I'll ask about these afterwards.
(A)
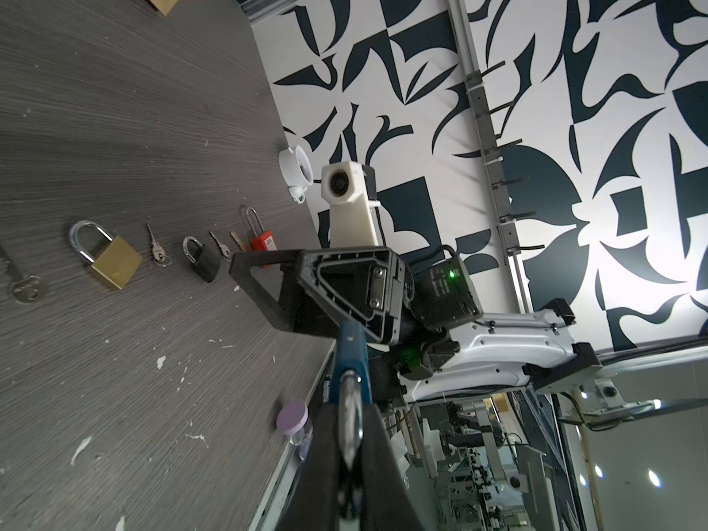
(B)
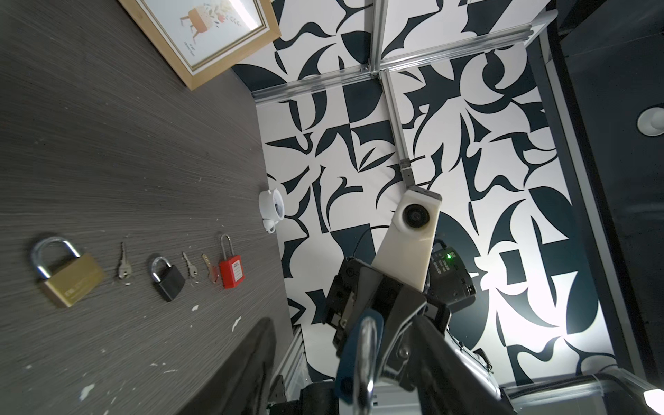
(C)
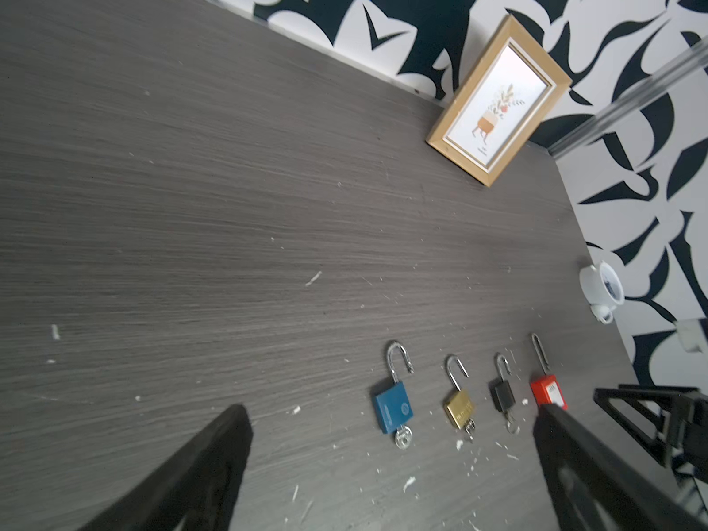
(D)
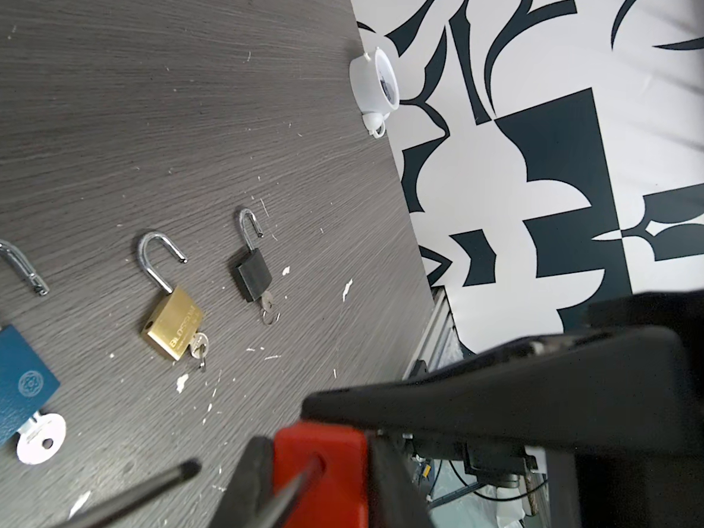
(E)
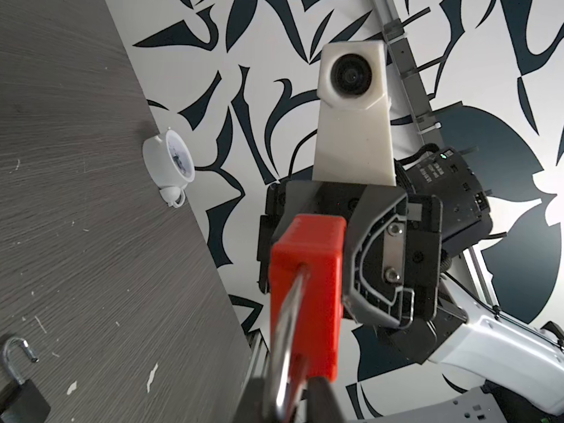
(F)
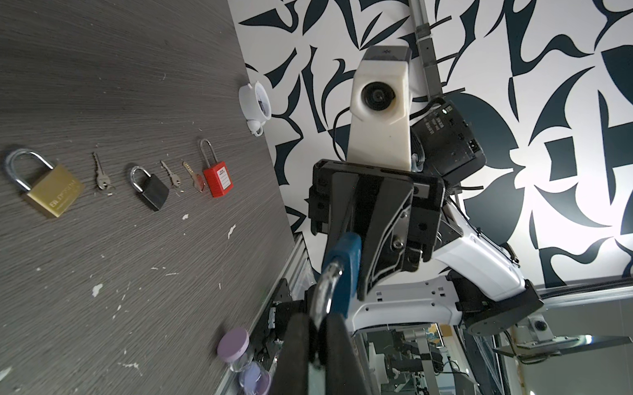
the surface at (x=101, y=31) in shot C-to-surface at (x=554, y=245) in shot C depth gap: 0.262 m.
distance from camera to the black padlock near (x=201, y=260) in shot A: 0.323 m.
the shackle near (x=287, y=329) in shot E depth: 0.094 m.
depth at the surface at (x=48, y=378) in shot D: 0.170 m.
